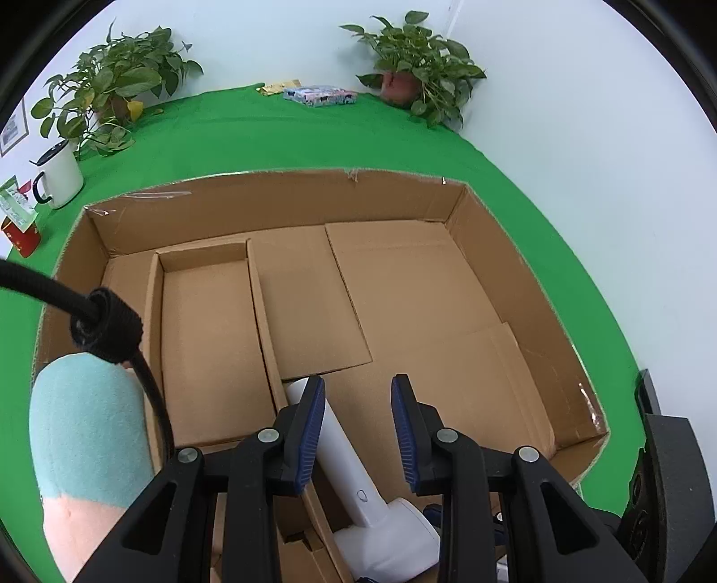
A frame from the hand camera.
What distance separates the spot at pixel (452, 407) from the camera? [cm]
Maybe 23.1 cm.
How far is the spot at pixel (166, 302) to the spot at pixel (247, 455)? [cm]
I'd say 15.1 cm.
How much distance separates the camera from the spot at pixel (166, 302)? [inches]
Estimated at 6.5 in.
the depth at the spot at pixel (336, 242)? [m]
The depth is 0.298 m.
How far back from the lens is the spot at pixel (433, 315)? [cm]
It's about 28.0 cm away.
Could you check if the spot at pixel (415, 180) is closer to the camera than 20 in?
yes
